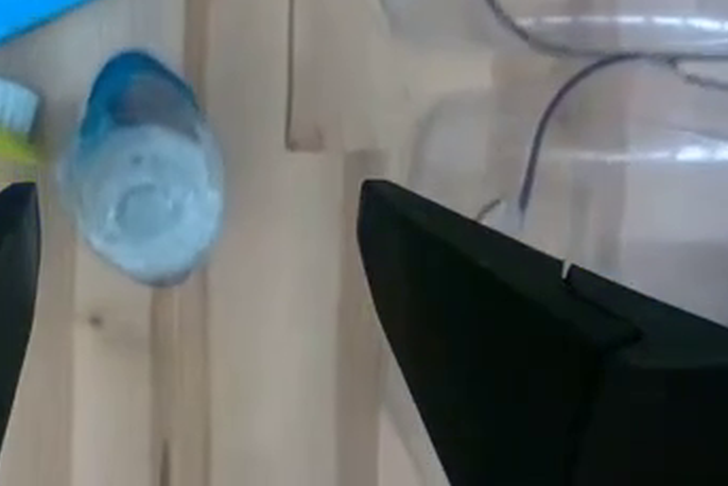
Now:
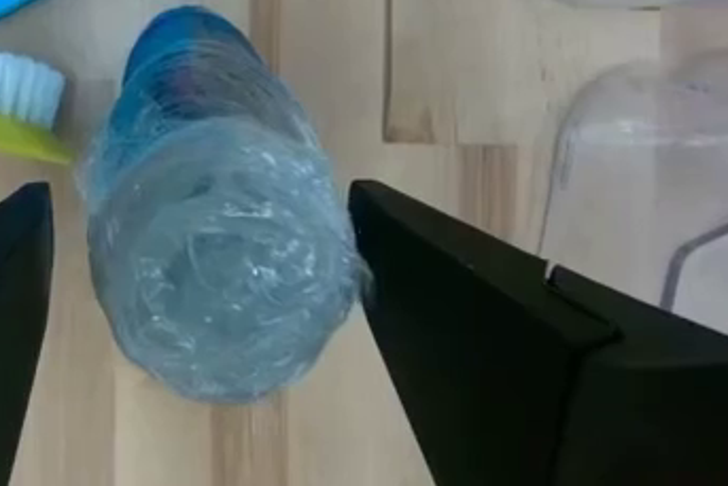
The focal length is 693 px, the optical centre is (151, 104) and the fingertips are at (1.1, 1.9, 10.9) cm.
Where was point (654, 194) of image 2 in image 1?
[481, 190]
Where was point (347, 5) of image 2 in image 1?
[258, 43]
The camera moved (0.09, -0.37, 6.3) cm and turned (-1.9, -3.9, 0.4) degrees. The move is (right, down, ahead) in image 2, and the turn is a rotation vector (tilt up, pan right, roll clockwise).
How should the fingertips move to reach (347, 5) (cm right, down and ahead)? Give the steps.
Match in image 1: (258, 43)
Lens distortion: small
With the camera's turn undone = (258, 43) rotated by (1.9, 3.9, -0.4) degrees = (307, 18)
Parallax in x = 307 − 347 = -40 px
Pixels from centre = 307 − 151 = 156 px
Depth = (focal length × move right − pixels from centre × move ahead) / parallax = (693 × 0.09 − 156 × 6.3) / (-40) = (62.37 − 982.8) / (-40) = -920.43 / (-40) = 23.0 cm
Right of the camera = (x − centre x) × depth / focal length = (347 − 151) × 23.0 / 693 = 6.5 cm
Down from the camera = (y − centre y) × depth / focal length = (5 − 104) × 23.0 / 693 = -3.3 cm
From the fingertips = (right, down, depth) − fingertips = (6.5, -3.3, 23.0) − (1.1, 1.9, 10.9) = (5.4, -5.2, 12.1) cm
Is that point where the fingertips would close? no
